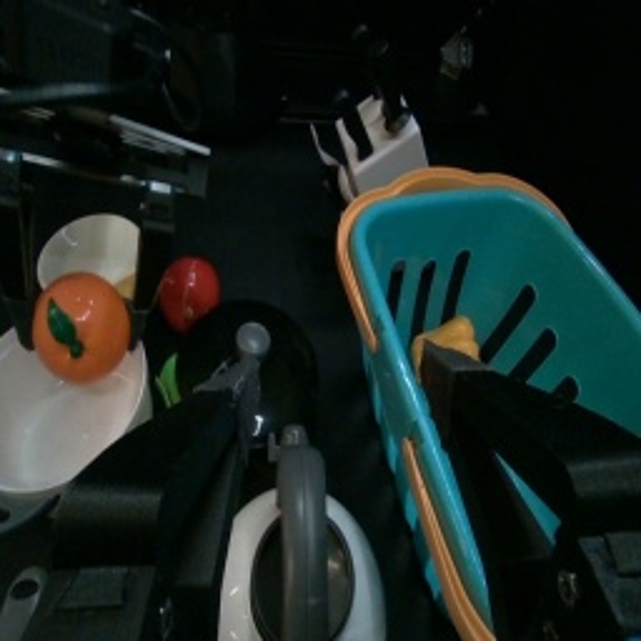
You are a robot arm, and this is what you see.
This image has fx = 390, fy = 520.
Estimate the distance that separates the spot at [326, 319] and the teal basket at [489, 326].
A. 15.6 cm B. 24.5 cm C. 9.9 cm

A.

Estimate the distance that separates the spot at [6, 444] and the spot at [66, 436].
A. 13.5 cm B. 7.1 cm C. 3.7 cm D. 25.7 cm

C.

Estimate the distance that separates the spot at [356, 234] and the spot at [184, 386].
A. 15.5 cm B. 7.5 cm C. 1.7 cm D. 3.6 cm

A.

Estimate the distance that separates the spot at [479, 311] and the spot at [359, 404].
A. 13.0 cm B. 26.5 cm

A.

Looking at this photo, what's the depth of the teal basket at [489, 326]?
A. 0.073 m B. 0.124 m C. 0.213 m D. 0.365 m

D.

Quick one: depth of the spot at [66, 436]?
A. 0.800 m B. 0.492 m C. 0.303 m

C.

